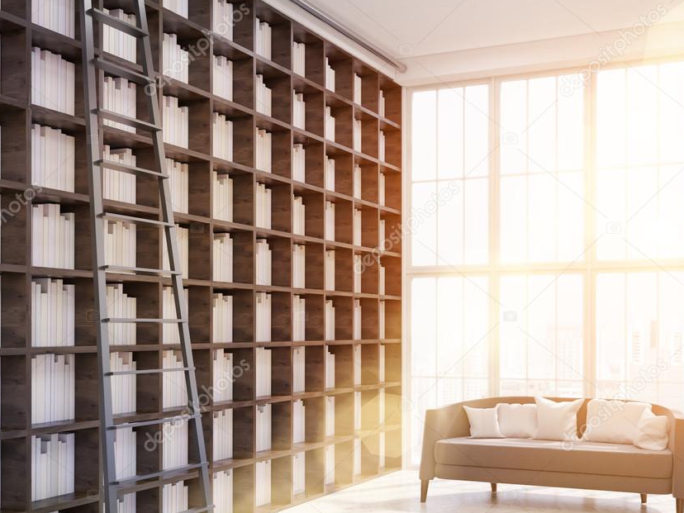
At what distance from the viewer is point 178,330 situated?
4.80 metres

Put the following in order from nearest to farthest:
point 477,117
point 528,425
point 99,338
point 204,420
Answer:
point 99,338, point 204,420, point 528,425, point 477,117

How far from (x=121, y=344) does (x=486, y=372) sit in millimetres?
3982

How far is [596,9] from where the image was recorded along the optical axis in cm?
658

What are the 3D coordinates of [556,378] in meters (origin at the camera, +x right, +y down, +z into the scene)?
(1.93, 1.10, 7.47)

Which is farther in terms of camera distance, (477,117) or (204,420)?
(477,117)

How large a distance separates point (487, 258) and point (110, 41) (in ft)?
13.8

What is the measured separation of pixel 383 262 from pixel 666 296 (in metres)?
2.57

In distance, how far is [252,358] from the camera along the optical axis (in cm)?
585

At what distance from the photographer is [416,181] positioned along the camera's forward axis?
818 cm

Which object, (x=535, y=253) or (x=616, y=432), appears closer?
(x=616, y=432)

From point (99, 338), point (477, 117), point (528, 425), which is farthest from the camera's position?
point (477, 117)

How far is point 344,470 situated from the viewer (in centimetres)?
712

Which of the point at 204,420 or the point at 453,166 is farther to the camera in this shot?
the point at 453,166

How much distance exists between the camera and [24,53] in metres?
4.15

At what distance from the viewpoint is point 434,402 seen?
7.96 metres

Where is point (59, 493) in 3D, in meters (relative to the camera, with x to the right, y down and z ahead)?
(-1.48, 1.24, 4.39)

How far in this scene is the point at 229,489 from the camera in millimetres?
5790

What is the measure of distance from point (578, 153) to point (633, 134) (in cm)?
49

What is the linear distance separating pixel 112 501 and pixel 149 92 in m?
2.22

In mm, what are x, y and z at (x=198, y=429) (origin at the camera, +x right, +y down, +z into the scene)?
(-777, 937, 4541)

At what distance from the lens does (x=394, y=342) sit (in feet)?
26.1

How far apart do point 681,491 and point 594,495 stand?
1.07m
